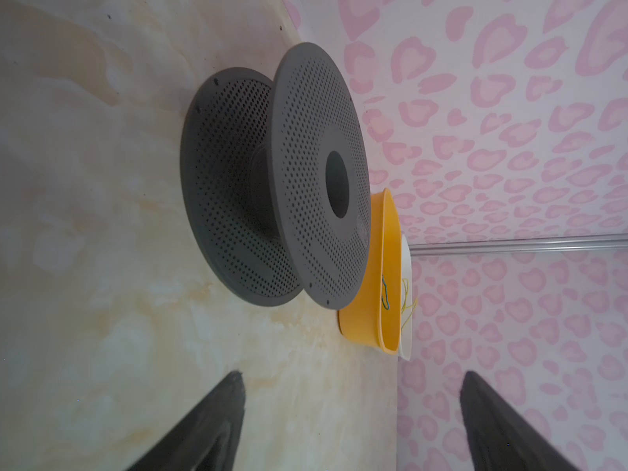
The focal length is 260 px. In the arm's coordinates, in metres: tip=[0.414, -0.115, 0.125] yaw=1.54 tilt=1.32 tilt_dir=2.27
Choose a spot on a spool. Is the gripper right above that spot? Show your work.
Spool: at (321, 175)
Where the gripper would land: (125, 366)
Offset right in the picture ≈ 0.069 m
Offset up in the picture ≈ 0.115 m
Picture right, in the arm's axes = (cos(yaw), sin(yaw)) = (cos(1.54), sin(1.54)) = (0.031, 1.000)
Picture up, in the arm's axes = (-sin(yaw), cos(yaw)) = (-1.000, 0.031)
Move = offset right × picture right + offset up × picture up = 0.069 × (0.031, 1.000) + 0.115 × (-1.000, 0.031) = (-0.113, 0.073) m
Goal = tip + move = (0.414, -0.115) + (-0.113, 0.073) = (0.301, -0.042) m
Distance to move = √((-0.113)² + 0.073²) = 0.135 m
Lined up (within 0.02 m)? 0.135 ≥ 0.02, so no
